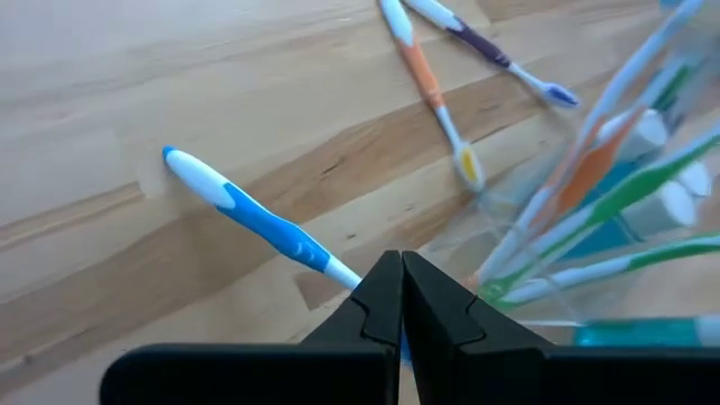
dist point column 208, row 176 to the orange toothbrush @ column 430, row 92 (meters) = 0.168
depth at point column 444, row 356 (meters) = 0.062
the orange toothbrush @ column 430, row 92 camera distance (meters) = 0.265
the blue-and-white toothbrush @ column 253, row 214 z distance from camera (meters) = 0.171
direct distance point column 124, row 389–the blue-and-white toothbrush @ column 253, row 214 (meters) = 0.139
